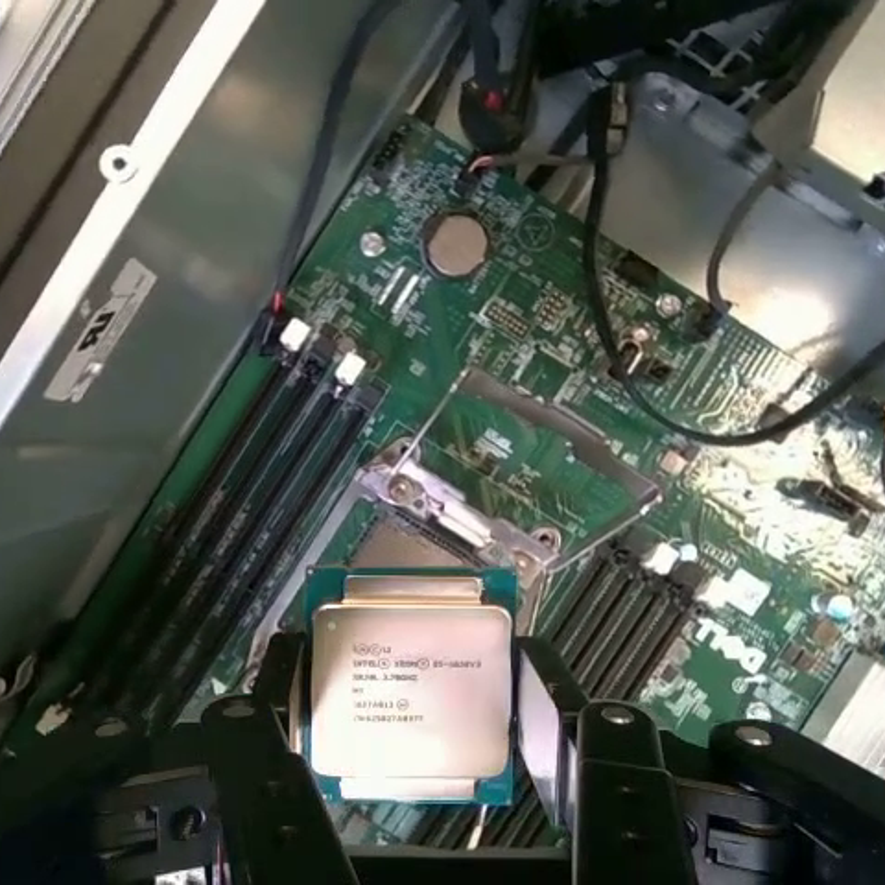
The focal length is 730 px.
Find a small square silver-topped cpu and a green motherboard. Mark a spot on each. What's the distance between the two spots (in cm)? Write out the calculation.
Small square silver-topped cpu: pixel (412, 672), depth ≈ 14.0 cm
Green motherboard: pixel (784, 520), depth ≈ 24.3 cm
Offset across the image ≈ 13.5 cm
Depth offset = 24.3 − 14.0 = 10.3 cm
Straight-line distance = √(offset across the image² + depth offset²) = √(13.5² + 10.3²) = 17.0 cm
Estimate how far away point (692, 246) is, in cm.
25.6
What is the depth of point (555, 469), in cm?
24.5
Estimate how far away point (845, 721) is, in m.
0.234
